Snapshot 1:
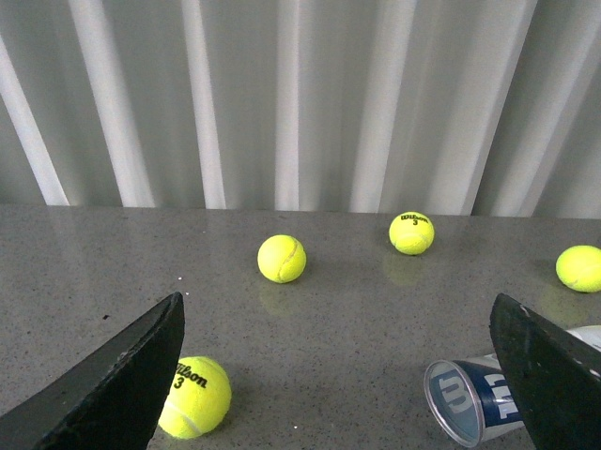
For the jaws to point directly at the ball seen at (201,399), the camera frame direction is down.
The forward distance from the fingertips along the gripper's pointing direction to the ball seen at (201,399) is 12.2 centimetres.
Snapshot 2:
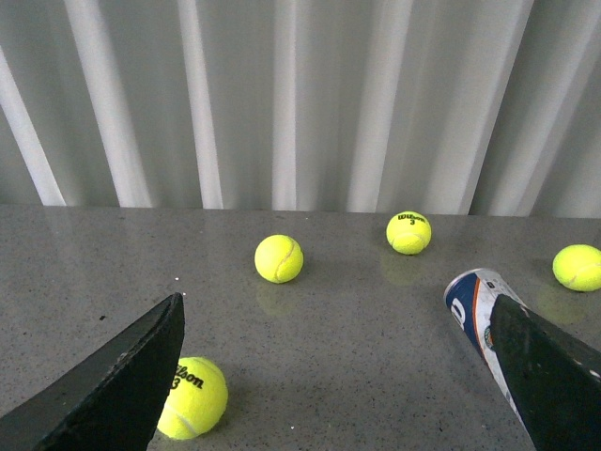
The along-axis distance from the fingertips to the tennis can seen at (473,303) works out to 21.6 centimetres.
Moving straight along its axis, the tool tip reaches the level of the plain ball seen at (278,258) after 33.4 centimetres.
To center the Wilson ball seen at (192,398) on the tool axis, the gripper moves 9.7 centimetres left and 20.5 centimetres down.
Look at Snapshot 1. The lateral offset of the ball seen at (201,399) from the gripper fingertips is 9.1 centimetres left.
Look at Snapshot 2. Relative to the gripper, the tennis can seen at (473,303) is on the right.
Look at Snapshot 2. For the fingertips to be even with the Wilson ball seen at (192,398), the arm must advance 12.1 centimetres.
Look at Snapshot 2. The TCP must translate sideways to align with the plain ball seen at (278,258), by 3.7 centimetres left.
